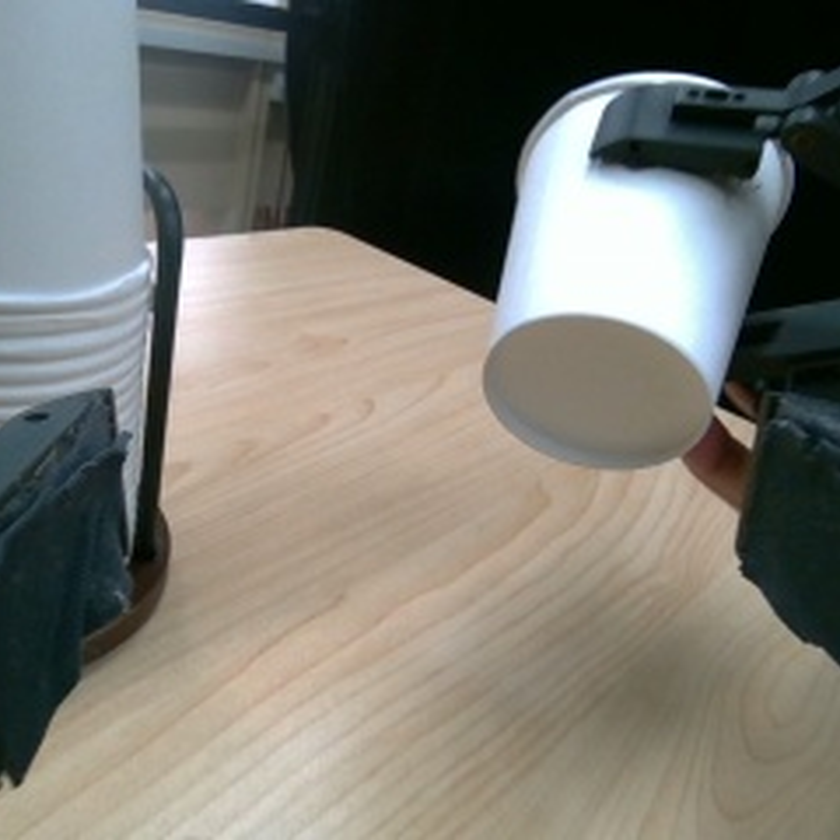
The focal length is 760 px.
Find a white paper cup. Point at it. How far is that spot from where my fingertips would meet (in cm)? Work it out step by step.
Where the fingertips would meet: at (421, 471), depth ≈ 11.4 cm
White paper cup: at (638, 239), depth ≈ 16.9 cm
Forward = object depth - fingertip depth = 16.9 - 11.4 = 5.5 cm
Right of the fingertips ≈ 5.3 cm
Down from the fingertips ≈ -4.8 cm
Distance = sqrt(forward^2 + right^2 + down^2) = sqrt(5.5^2 + 5.3^2 + (-4.8)^2) = 9.0 cm
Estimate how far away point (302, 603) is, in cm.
26.0
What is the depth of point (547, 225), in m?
0.182
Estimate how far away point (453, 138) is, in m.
1.434
